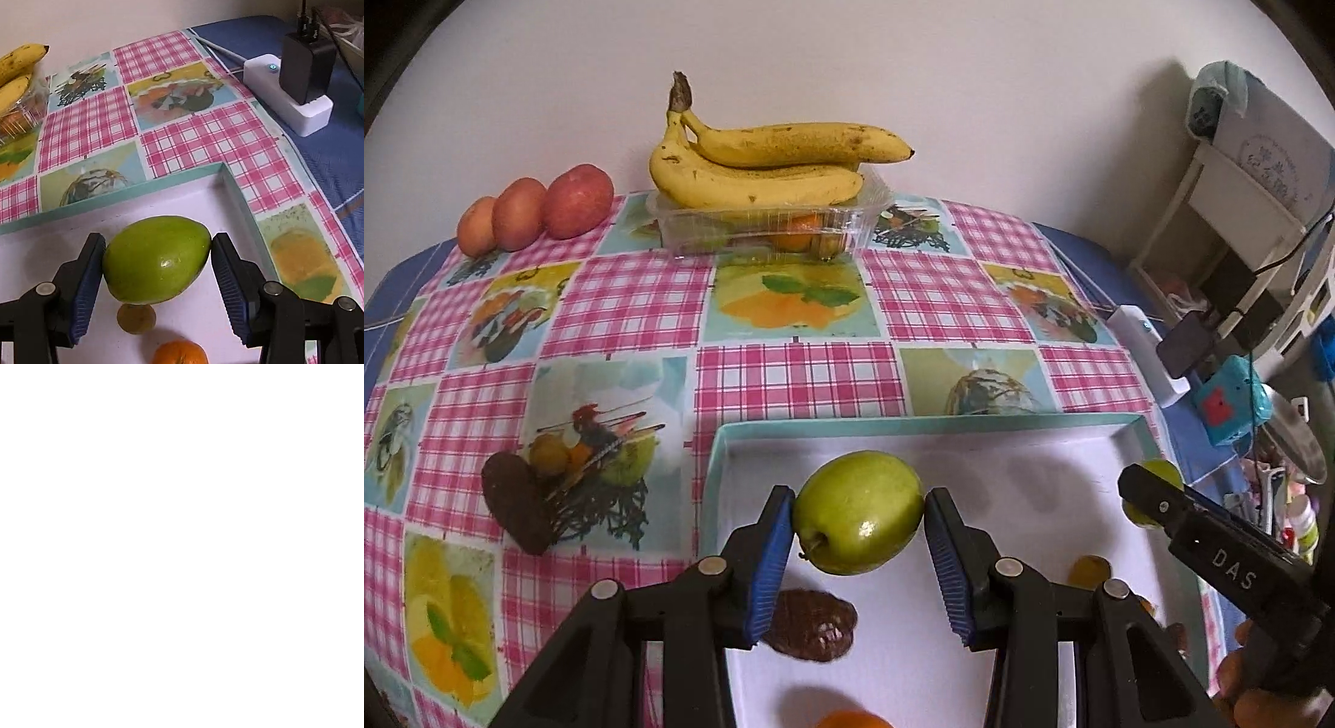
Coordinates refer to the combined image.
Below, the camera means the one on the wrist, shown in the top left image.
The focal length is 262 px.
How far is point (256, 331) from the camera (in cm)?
6.2
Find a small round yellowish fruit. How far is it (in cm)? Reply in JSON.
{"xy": [136, 318], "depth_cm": 15.6}
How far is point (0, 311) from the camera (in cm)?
6.6
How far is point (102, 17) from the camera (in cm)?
38.6
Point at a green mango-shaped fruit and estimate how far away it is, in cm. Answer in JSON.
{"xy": [156, 258], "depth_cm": 10.1}
